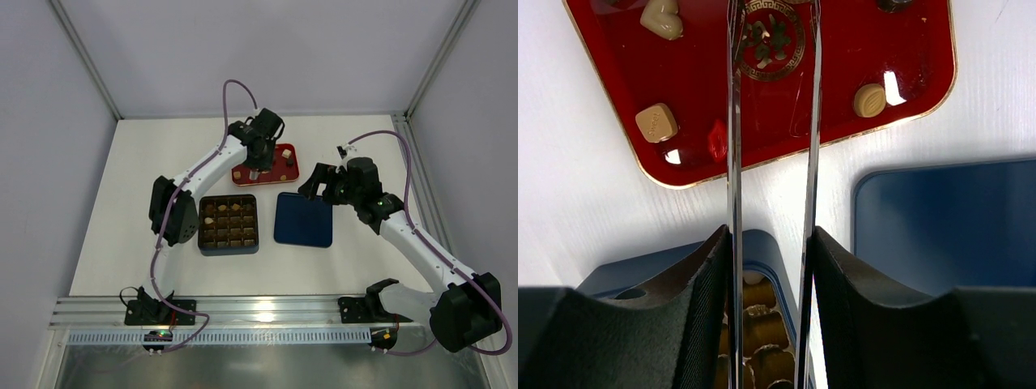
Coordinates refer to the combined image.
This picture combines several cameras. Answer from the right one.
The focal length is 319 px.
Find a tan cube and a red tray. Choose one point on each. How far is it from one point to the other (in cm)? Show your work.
Tan cube: at (656, 122), depth ≈ 23.5 cm
Red tray: at (858, 48), depth ≈ 22.9 cm
Gap in the image plane ≈ 15.7 cm
Depth gap = 23.5 - 22.9 = 0.6 cm
Straight-line distance = √(gap in the image plane² + depth gap²) = √(15.7² + 0.6²) = 15.7 cm
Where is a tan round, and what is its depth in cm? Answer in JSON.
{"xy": [869, 99], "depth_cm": 22.7}
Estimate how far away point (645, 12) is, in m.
0.210
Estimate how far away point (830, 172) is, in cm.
26.3
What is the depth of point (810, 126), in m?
0.246
